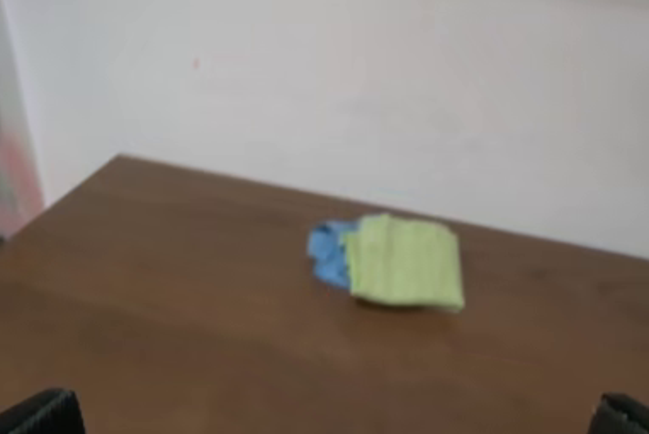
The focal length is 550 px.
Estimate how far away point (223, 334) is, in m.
0.652
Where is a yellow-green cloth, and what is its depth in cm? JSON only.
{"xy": [400, 249], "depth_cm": 71.9}
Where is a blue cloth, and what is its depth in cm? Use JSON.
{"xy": [323, 240], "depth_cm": 76.5}
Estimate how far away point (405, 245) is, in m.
0.723
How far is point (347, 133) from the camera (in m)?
0.917
